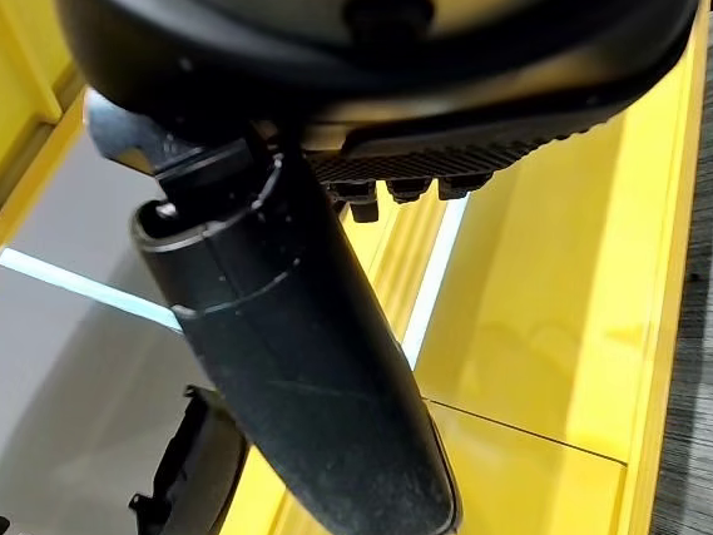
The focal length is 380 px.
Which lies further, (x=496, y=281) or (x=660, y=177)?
(x=496, y=281)

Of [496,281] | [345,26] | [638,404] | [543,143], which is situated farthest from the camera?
[496,281]

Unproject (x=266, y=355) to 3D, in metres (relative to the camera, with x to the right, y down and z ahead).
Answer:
(-0.016, 0.016, 0.067)

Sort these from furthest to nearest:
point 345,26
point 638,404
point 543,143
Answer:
1. point 638,404
2. point 543,143
3. point 345,26

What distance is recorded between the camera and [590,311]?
50.9 centimetres

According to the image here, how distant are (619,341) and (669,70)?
1.651 feet

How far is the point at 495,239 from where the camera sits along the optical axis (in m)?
0.699

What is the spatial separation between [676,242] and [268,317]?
0.600 metres

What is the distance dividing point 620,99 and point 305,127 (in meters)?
0.051

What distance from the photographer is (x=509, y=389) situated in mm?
554

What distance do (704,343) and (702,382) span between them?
5.5cm

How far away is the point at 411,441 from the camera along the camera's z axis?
3.29 inches

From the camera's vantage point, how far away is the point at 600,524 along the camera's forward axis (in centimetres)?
39.8

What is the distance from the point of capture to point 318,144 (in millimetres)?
67

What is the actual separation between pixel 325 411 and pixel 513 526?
539 mm

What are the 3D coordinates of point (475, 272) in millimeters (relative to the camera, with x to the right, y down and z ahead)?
(224, 9, 703)

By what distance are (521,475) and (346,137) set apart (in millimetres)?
562

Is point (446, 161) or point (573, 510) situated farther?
point (573, 510)

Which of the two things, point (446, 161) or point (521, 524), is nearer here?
point (446, 161)

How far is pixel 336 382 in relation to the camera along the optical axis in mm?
72

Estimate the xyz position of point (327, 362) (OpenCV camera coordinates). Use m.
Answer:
(-0.005, 0.018, 0.070)

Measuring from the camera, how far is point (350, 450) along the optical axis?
7.6 cm

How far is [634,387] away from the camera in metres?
0.431
